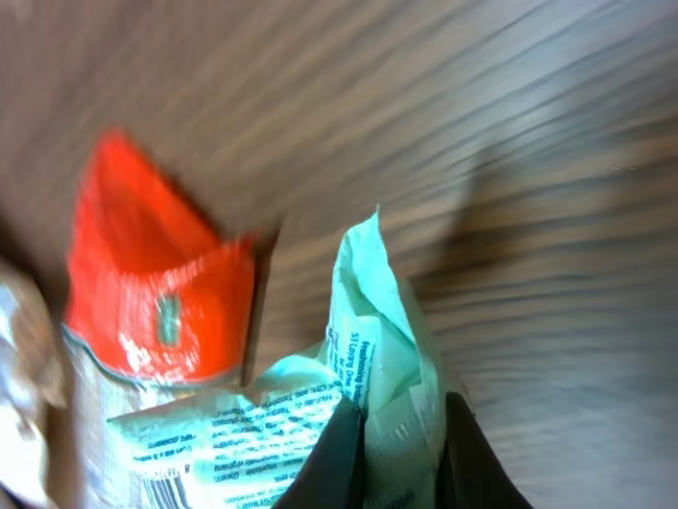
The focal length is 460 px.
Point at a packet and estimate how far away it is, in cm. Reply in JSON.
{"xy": [157, 316], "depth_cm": 16.0}
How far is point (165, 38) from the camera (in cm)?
16.8
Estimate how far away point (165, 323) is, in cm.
16.1
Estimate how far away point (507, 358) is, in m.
0.155
